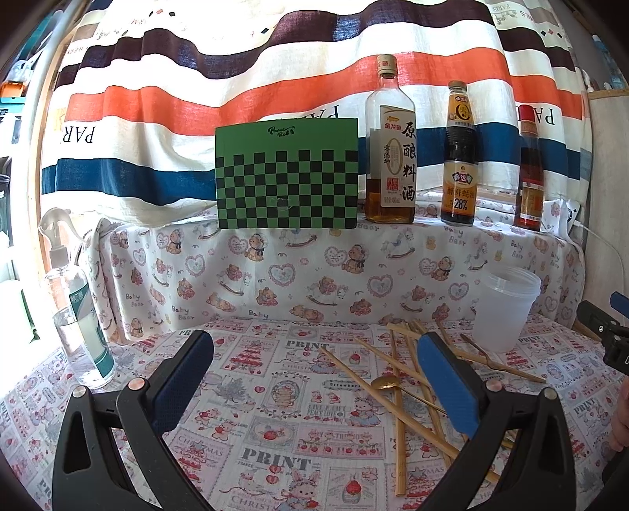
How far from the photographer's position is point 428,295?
0.33 metres

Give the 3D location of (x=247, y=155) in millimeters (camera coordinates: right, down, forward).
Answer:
(-78, -127, 258)

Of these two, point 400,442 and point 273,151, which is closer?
point 400,442

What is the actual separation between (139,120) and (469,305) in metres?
0.63

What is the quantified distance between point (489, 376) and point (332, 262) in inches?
9.94

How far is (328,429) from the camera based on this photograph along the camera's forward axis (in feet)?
0.57

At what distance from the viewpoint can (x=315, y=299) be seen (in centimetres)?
33.1

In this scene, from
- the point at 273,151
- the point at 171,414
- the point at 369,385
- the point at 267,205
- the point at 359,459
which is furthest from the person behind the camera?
the point at 267,205

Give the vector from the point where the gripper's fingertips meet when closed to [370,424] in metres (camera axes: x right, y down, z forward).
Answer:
(0.051, 0.108, 0.045)

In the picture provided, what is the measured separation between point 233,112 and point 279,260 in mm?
247

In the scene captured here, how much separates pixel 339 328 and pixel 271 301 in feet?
0.34

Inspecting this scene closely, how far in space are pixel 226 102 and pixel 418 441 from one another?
50.4 centimetres

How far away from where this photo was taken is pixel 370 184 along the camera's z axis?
0.31 m

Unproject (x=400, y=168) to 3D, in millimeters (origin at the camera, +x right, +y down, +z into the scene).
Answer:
(116, -125, 289)

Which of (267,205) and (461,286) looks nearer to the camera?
(267,205)

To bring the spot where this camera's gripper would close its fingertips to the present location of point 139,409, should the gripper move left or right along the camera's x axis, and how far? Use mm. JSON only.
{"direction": "left", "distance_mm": 52}

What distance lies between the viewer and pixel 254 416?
0.603 feet

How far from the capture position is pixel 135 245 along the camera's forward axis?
0.34 m

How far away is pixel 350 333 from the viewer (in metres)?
0.32

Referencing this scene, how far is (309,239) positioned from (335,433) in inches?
8.92

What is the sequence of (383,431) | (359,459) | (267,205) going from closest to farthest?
(359,459)
(383,431)
(267,205)

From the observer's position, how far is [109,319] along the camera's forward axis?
1.202 feet

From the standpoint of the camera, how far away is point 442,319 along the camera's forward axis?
33.6cm

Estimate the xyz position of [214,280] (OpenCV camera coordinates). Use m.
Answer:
(-0.144, 0.025, 0.333)

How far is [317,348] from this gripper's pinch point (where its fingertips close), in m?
0.18

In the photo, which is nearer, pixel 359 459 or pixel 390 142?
pixel 359 459

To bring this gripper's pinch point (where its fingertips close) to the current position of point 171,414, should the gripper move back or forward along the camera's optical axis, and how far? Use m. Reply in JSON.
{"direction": "back", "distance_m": 0.070}
